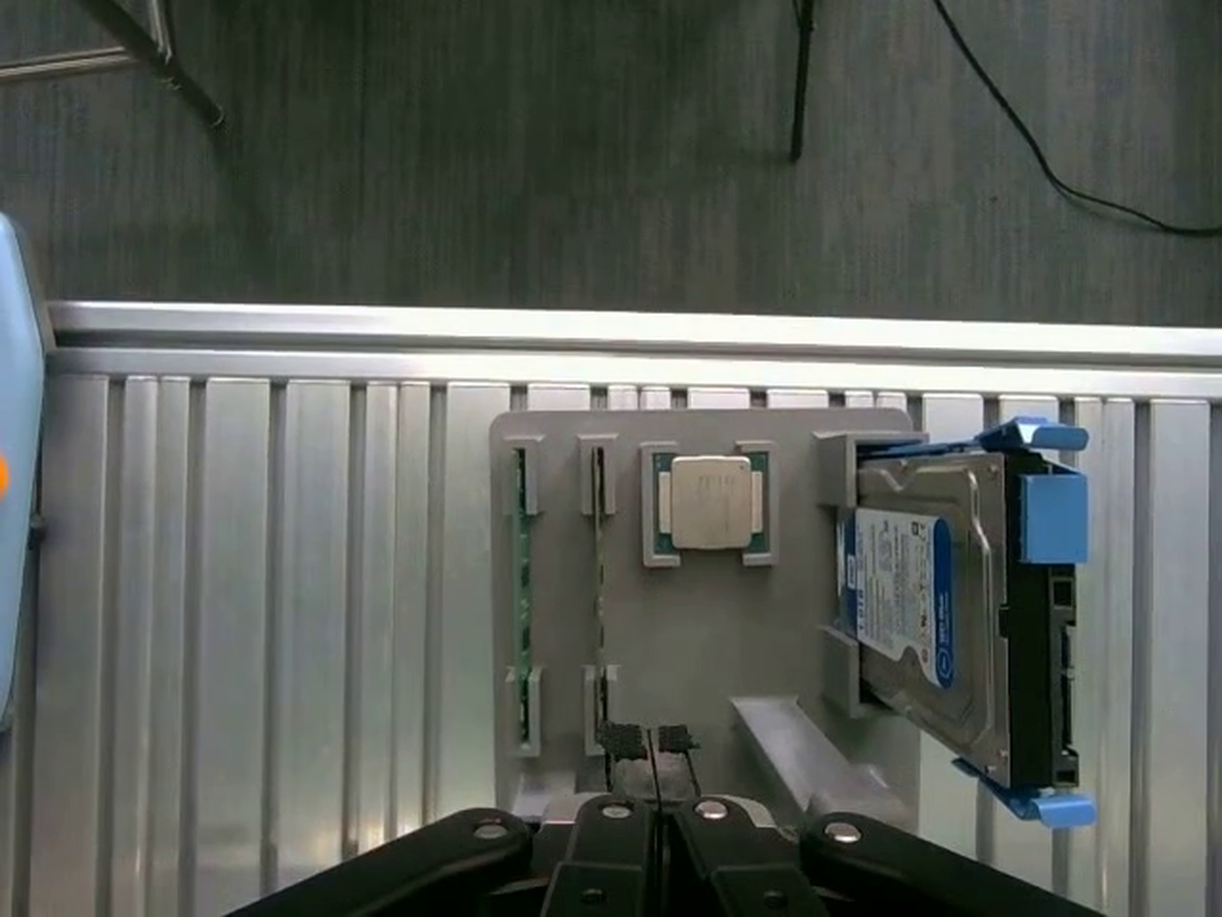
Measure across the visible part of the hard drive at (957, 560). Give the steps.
Actual span ~ 10.0 cm
Endpoints: (956, 453), (959, 755)
Apparent span = sqrt((959 - 956)**2 + (755 - 453)**2) = 302 px
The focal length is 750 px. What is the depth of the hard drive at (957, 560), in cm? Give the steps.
Distance = focal length * actual span / apparent span = 750 * 10.0 / 302 = 24.8 cm
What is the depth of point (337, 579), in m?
0.368
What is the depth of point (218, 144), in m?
1.199
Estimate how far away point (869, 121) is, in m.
1.254
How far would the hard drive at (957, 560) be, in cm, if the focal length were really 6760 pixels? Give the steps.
Distance = focal length * actual span / apparent span = 6760 * 10.0 / 302 = 223.8 cm
